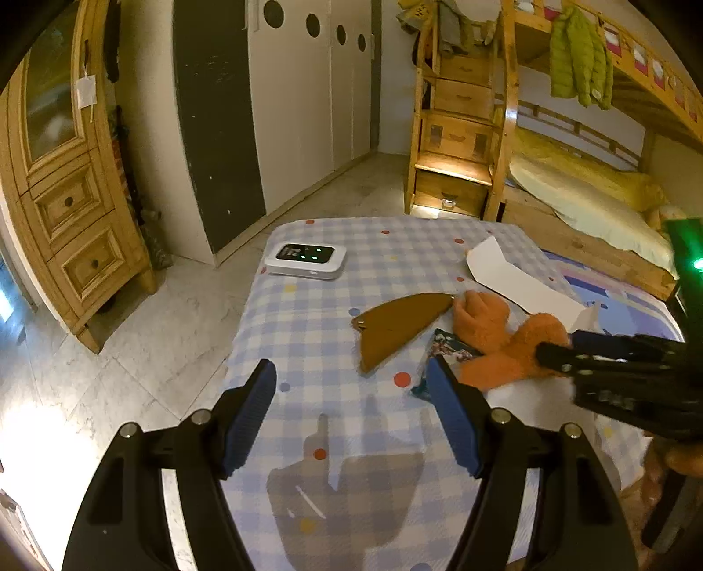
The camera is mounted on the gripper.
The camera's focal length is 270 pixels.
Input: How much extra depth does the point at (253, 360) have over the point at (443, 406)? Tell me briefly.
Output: Something like 0.14m.
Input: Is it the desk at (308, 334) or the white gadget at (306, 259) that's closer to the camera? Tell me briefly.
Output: It looks like the desk is nearer.
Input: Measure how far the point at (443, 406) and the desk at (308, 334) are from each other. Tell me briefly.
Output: Just about 0.18m.
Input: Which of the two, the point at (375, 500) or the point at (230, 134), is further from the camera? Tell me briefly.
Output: The point at (230, 134), by depth.
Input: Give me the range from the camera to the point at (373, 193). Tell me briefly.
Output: Roughly 1.63m.
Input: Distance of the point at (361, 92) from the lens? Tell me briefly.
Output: The camera is 1.73m from the point at (361, 92).
